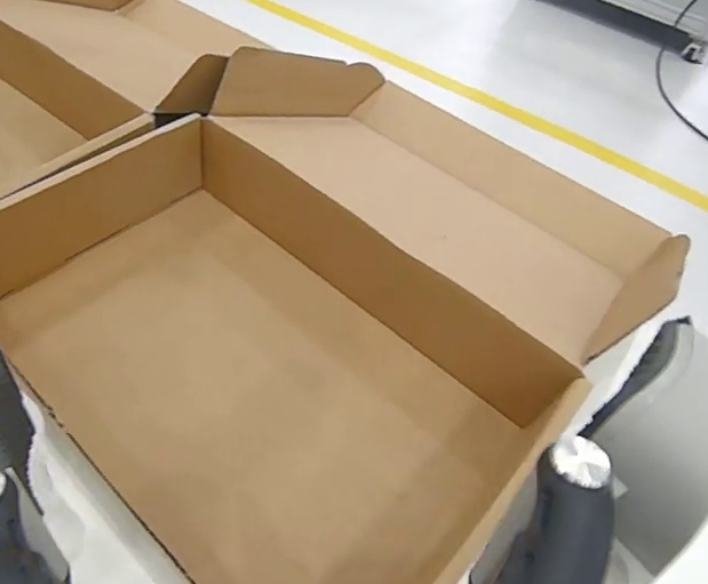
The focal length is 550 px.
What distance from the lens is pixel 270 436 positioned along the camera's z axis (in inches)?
12.84

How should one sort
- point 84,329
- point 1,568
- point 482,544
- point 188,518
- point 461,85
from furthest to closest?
point 461,85
point 84,329
point 188,518
point 482,544
point 1,568

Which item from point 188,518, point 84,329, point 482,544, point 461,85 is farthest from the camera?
point 461,85

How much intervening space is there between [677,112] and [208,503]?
234.3 centimetres

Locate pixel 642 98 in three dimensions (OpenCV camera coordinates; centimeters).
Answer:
(108.5, -73.7, 213.5)

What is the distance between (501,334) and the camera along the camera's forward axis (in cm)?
33.8

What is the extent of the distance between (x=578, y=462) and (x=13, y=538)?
83mm

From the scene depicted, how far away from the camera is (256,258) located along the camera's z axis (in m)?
0.42

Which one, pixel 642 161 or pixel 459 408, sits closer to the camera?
pixel 459 408

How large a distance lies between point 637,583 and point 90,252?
0.40 metres

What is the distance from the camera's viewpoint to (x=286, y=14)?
2.09m

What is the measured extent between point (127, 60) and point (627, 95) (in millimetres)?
2120

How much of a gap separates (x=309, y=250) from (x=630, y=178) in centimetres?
161.2

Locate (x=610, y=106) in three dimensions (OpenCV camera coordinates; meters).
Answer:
(0.921, -0.677, 2.043)

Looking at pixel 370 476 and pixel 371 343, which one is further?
pixel 371 343

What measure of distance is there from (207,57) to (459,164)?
0.26m

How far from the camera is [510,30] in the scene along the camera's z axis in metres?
2.40

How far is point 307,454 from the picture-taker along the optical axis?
323mm

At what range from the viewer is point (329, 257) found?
40.2cm

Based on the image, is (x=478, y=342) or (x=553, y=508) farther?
(x=478, y=342)

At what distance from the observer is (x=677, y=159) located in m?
1.86

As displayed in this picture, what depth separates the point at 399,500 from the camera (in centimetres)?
31.7

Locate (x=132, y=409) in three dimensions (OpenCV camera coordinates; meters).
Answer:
(-0.136, 0.071, 0.320)
